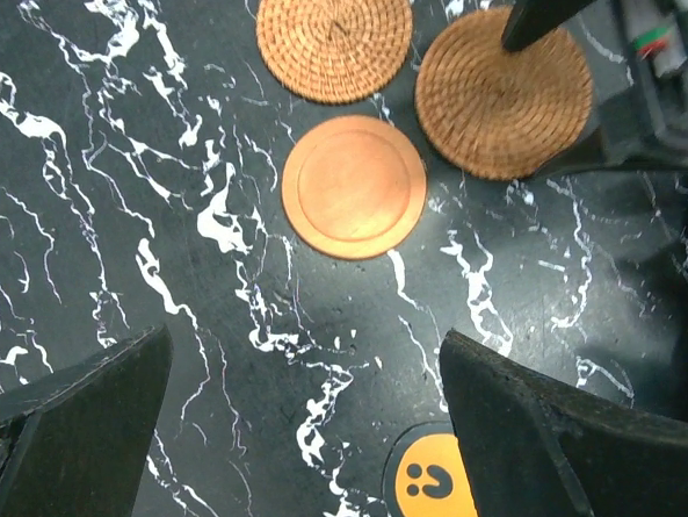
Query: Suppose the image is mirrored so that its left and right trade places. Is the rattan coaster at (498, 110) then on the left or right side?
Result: left
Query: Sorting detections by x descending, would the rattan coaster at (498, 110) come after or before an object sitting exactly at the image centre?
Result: before
